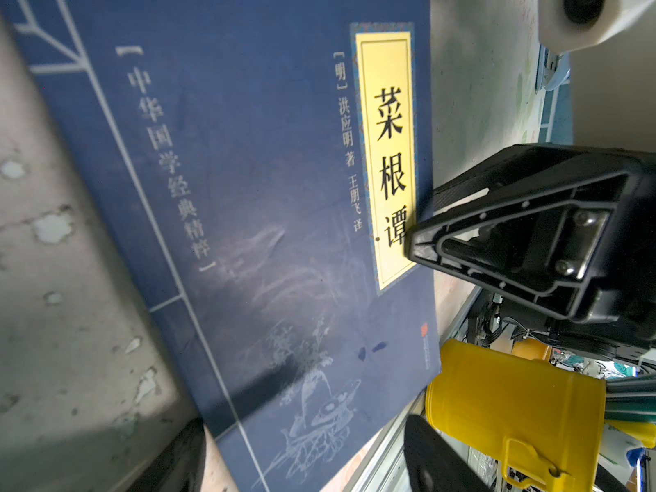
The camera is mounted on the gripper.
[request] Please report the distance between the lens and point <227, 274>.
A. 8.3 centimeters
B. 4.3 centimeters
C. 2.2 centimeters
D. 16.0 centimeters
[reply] A
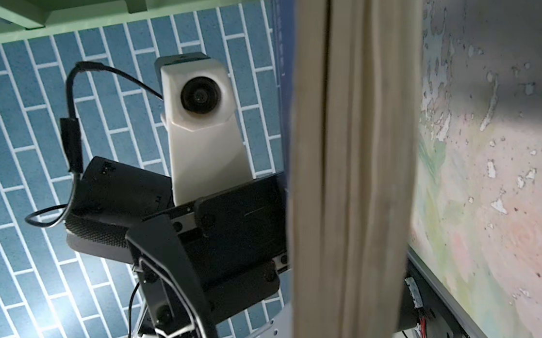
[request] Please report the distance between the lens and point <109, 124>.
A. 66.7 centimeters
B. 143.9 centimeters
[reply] A
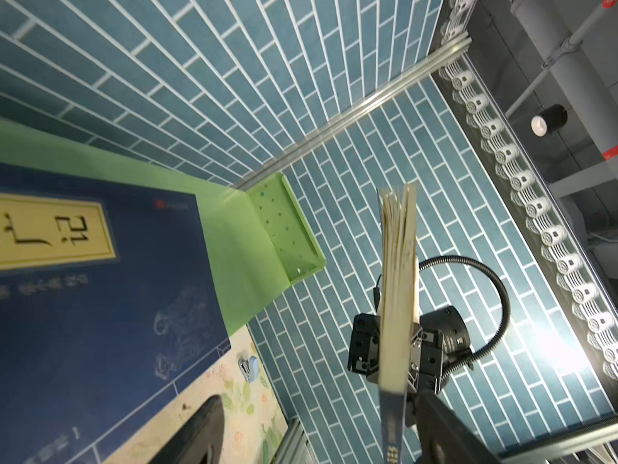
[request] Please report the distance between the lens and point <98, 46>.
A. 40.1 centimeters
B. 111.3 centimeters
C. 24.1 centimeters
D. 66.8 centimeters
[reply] A
